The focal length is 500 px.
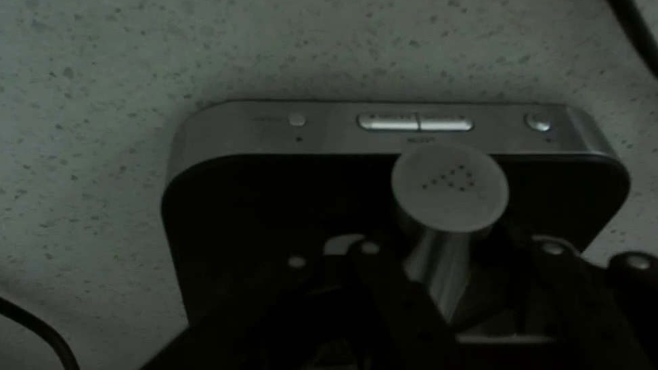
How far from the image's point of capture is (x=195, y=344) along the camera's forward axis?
3.67 inches

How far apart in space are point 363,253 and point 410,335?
37 millimetres

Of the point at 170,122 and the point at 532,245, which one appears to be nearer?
the point at 532,245

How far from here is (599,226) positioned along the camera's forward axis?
198mm

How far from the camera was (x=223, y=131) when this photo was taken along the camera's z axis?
0.523ft

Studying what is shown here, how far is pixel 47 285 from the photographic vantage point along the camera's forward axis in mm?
258

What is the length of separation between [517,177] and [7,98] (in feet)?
0.578

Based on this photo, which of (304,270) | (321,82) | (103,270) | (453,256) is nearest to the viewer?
(304,270)

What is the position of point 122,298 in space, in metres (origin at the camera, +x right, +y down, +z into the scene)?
(-0.112, 0.062, 0.274)

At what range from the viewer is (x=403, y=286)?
0.104 metres

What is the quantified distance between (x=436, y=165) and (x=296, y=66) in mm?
59

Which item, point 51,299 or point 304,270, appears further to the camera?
point 51,299

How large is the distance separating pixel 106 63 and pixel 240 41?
44mm

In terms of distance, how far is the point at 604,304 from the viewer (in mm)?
97

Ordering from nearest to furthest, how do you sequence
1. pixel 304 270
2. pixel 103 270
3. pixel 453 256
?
pixel 304 270, pixel 453 256, pixel 103 270

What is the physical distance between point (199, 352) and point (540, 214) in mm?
144

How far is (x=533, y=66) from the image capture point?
0.180m

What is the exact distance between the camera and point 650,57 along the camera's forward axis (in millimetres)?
170

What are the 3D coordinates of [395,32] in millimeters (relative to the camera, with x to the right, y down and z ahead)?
(22, -51, 163)

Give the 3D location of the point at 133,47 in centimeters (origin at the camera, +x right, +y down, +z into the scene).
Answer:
(-6.3, -4.4, 16.0)

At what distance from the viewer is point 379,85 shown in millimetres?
180

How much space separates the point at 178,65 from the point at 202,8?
0.023 meters

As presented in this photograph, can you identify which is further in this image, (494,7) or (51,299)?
(51,299)
